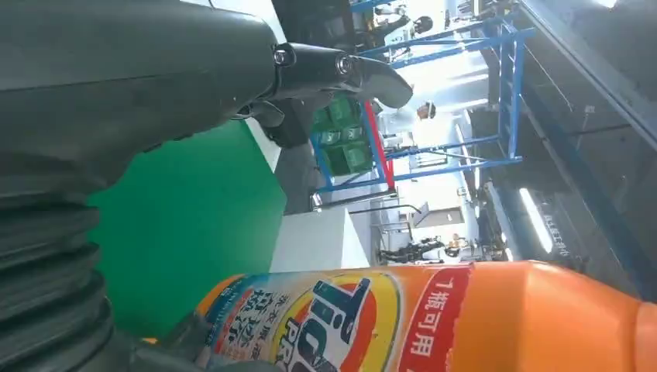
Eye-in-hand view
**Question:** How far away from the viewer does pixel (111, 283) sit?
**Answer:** 40cm.

